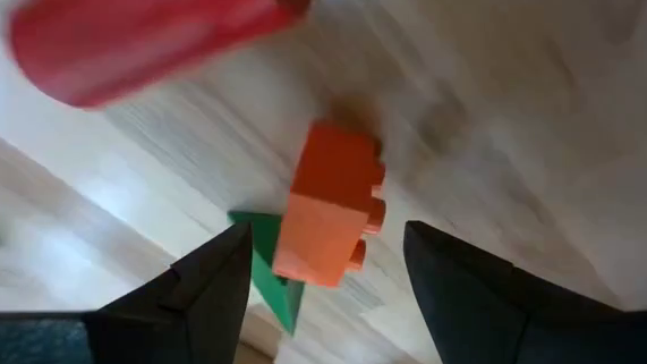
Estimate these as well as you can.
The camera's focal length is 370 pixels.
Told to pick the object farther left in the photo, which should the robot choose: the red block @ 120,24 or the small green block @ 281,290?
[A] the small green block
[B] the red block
B

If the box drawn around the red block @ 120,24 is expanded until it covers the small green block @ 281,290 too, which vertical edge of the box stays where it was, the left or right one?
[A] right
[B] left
B

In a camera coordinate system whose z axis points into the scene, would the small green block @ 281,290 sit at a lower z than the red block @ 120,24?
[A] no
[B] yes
A

